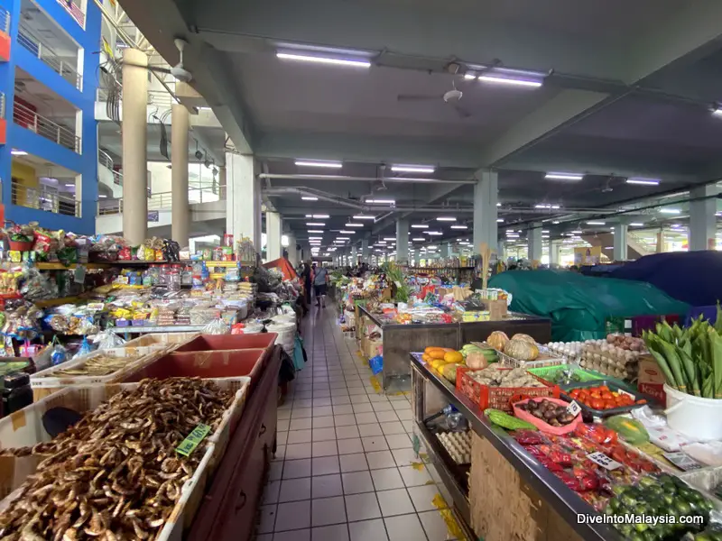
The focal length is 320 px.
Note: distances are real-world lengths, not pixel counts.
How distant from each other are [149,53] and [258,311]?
27.2 feet

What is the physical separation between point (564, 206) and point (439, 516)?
50.2 feet

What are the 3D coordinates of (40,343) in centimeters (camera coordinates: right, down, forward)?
(-341, 78, 336)

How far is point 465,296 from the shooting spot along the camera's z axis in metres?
4.89

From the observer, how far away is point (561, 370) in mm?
2355

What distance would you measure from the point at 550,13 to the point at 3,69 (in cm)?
1225

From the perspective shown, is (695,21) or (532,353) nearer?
(532,353)

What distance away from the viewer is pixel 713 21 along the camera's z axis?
360cm

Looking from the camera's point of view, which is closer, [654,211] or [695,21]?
[695,21]

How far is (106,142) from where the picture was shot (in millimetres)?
14438

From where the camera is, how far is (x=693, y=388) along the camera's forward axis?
1.46 m

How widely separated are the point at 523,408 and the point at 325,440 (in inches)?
82.7

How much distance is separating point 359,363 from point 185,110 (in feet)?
30.8

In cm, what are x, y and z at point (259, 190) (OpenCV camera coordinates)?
(-260, -204, 809)

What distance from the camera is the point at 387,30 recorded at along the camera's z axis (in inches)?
156

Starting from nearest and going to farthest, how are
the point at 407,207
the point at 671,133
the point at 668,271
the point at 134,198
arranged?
the point at 668,271
the point at 671,133
the point at 134,198
the point at 407,207

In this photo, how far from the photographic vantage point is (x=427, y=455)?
284 cm

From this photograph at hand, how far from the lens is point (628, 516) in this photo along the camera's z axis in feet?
3.34

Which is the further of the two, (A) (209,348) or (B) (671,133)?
(B) (671,133)

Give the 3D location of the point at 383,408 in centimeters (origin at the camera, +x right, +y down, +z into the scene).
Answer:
(27, 168, 384)

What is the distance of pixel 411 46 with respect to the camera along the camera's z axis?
13.2 ft

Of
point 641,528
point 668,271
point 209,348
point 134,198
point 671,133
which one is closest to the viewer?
point 641,528

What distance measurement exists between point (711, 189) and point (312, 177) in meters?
13.1
